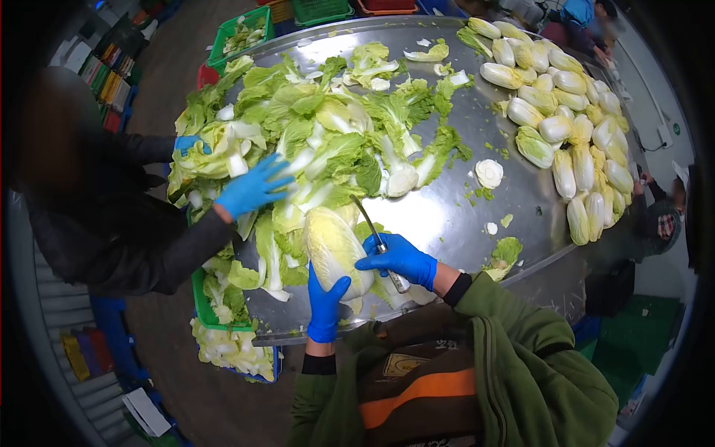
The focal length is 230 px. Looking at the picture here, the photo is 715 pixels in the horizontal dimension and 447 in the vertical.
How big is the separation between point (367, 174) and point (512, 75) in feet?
2.31

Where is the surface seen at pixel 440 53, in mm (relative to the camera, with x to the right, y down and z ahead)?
(315, -607, 647)

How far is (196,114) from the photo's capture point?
89.3 cm

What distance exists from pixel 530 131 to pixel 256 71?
1.02 m

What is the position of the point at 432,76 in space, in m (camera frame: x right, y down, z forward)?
(0.287, -0.526, 0.707)

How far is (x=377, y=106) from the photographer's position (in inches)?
24.68

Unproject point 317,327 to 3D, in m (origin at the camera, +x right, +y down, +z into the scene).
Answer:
(-0.070, 0.200, 0.375)

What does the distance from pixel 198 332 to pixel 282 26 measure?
2.44 meters

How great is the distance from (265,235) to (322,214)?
32.4cm

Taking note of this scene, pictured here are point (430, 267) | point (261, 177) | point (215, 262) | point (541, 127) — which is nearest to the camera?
point (430, 267)

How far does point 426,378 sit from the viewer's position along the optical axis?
19.8 cm

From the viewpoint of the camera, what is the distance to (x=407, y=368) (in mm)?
280

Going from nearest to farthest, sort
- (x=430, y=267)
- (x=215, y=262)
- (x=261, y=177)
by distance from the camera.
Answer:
(x=430, y=267) → (x=261, y=177) → (x=215, y=262)

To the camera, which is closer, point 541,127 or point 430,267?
point 430,267

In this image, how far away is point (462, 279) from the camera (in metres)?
0.34

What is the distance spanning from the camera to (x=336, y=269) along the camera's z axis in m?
0.36

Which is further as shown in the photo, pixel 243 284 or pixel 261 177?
pixel 243 284

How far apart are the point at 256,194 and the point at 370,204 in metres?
0.30

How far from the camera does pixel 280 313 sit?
0.59m

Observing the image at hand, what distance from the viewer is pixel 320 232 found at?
36.1 centimetres

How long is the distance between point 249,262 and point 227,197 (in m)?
0.23

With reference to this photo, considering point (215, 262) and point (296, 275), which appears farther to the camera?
point (215, 262)

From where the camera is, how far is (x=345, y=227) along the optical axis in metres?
0.38
